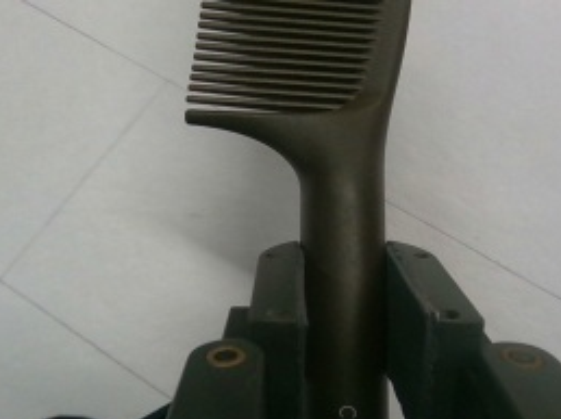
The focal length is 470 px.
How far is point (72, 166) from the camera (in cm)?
16.8
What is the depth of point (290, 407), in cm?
7.2
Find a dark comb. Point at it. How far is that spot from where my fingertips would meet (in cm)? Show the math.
Where the fingertips would meet: at (336, 287), depth ≈ 11.2 cm
Dark comb: at (318, 98), depth ≈ 9.2 cm
Forward = object depth − fingertip depth = 9.2 − 11.2 = -2.0 cm
Right of the fingertips ≈ -0.5 cm
Down from the fingertips ≈ -3.8 cm
Total distance = √(forward² + right² + down²) = √((-2.0)² + (-0.5)² + (-3.8)²) = 4.3 cm
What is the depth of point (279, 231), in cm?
16.2
